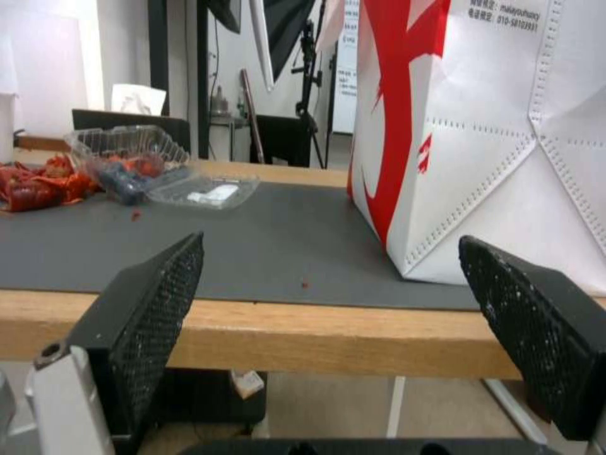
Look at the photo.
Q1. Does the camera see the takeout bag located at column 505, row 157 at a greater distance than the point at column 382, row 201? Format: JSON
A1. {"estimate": false}

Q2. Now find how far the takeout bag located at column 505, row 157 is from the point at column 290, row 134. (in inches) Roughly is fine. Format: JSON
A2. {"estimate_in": 100}

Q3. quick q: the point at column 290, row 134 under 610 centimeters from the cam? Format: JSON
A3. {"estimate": true}

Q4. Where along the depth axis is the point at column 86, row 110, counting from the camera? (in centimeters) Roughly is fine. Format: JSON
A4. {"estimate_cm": 67}

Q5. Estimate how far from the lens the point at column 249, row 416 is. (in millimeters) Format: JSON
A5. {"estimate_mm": 1090}

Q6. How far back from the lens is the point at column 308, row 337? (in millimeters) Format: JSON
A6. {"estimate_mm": 184}

